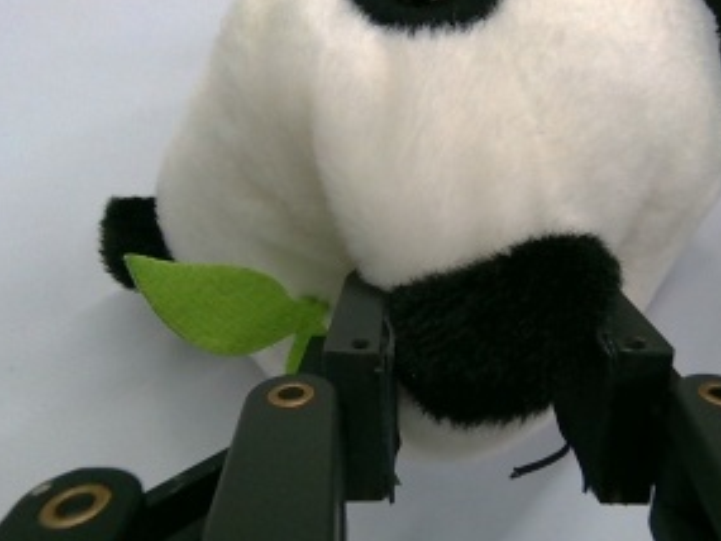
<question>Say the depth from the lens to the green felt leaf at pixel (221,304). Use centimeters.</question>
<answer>Maybe 11.5 centimeters.</answer>
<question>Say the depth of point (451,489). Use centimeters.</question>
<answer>Maybe 15.7 centimeters.</answer>
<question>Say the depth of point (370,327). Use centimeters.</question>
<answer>Maybe 8.1 centimeters.</answer>
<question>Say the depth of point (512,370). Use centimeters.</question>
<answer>Maybe 7.9 centimeters.</answer>
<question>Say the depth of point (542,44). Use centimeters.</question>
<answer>Maybe 9.6 centimeters.</answer>
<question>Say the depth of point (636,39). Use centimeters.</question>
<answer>Maybe 9.5 centimeters.</answer>
